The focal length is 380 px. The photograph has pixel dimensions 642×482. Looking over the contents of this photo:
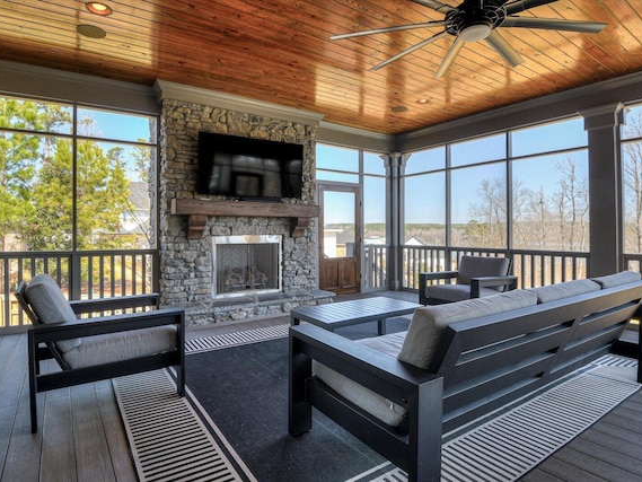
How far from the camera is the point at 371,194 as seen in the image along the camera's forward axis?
738 cm

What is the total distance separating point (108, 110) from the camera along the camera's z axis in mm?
4789

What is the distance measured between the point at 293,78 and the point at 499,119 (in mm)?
3361

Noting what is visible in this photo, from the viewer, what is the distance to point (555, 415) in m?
2.47

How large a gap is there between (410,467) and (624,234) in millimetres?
4870

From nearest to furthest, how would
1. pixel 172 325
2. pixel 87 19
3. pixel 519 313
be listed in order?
1. pixel 519 313
2. pixel 172 325
3. pixel 87 19

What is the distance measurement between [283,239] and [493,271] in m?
3.00

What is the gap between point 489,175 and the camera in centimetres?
624

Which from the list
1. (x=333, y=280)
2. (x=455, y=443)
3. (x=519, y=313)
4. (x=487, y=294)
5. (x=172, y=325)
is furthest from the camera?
(x=333, y=280)

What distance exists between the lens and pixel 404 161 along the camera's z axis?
7488 mm

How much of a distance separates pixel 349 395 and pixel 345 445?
46 cm

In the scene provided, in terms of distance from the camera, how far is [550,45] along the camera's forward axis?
3838 millimetres

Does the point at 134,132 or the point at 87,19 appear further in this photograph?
the point at 134,132

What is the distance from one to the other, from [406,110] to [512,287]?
10.1ft

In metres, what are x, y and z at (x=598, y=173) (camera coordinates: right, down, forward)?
(3.55, -0.87, 4.88)

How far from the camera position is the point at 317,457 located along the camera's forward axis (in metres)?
2.00

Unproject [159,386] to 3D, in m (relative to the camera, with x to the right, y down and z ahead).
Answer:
(-1.24, 1.12, 2.87)

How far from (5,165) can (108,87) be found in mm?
1507

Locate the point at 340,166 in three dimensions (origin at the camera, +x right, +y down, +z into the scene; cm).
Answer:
(35, -137, 694)

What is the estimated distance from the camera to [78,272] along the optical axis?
463 cm

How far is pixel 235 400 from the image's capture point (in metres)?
2.66

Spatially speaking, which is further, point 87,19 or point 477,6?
point 87,19
